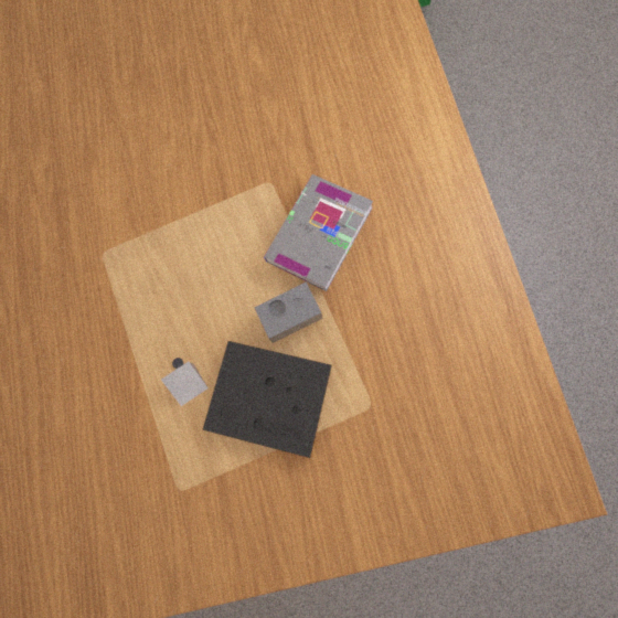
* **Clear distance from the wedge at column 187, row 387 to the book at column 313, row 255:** 222 millimeters
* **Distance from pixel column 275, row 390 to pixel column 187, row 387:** 152 millimeters
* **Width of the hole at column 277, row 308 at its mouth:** 30 millimeters
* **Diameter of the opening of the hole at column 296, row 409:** 14 millimeters
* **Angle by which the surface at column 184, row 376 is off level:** 30°
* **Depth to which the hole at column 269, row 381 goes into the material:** 12 millimeters
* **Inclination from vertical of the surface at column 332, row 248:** 90°
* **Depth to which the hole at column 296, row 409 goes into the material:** 9 millimeters
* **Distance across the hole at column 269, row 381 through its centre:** 16 millimeters
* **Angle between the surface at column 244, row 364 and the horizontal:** 0°
